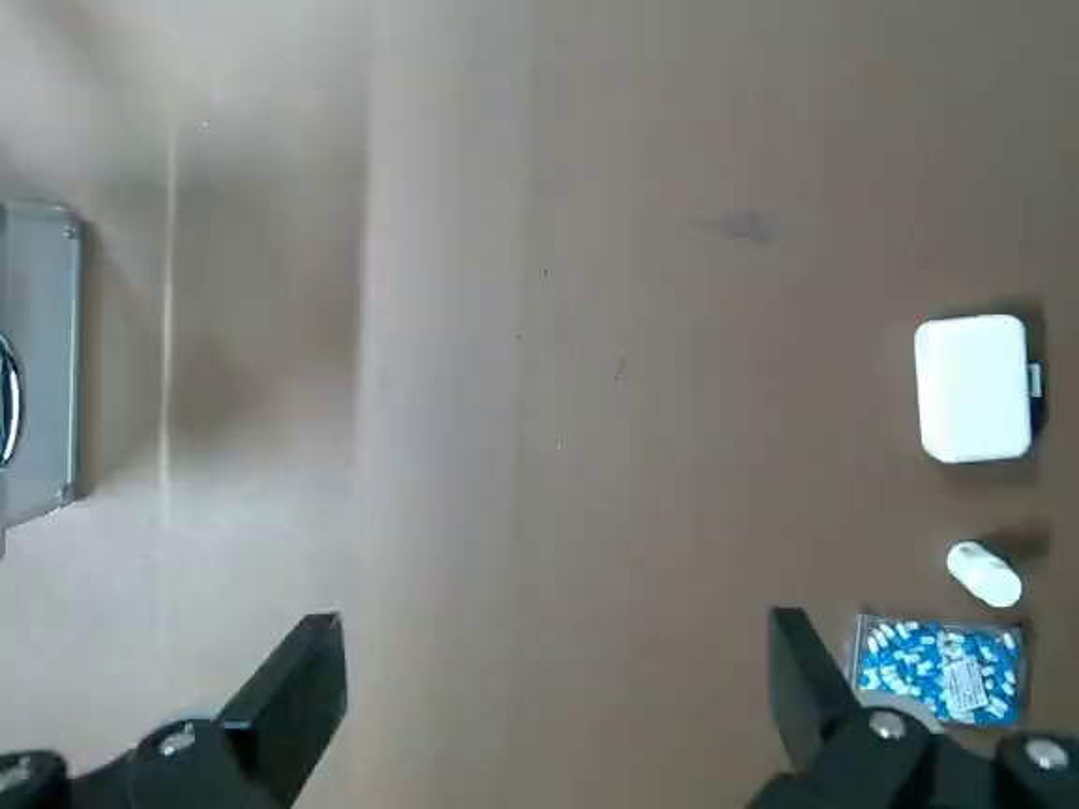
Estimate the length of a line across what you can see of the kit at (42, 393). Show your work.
Real span: about 24.6 cm
Edge pixels: (42, 203), (42, 515)
Span in pixels = 515 - 203 = 312 px
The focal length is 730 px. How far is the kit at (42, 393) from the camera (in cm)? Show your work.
Depth = focal length * real span / span in pixels = 730 * 24.6 / 312 = 57.6 cm
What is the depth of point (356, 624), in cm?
60.6
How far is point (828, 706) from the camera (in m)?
0.106
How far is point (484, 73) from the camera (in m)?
0.565
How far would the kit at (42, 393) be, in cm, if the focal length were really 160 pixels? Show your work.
Depth = focal length * real span / span in pixels = 160 * 24.6 / 312 = 12.6 cm
